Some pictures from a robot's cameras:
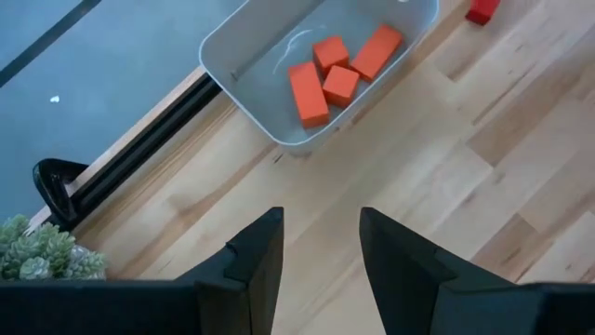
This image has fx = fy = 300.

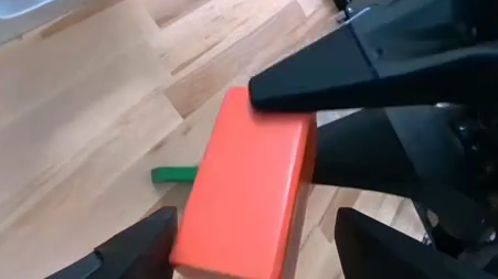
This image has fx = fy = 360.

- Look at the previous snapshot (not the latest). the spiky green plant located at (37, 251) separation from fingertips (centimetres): 27
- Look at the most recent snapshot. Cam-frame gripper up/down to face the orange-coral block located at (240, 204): up
